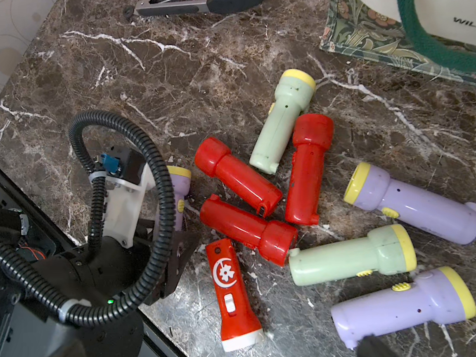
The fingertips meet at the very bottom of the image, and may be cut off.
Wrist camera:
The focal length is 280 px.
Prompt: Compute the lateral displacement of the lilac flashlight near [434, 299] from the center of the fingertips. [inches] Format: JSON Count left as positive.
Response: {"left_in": -7.7}

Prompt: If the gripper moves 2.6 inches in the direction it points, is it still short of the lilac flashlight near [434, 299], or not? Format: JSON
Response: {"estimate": true}

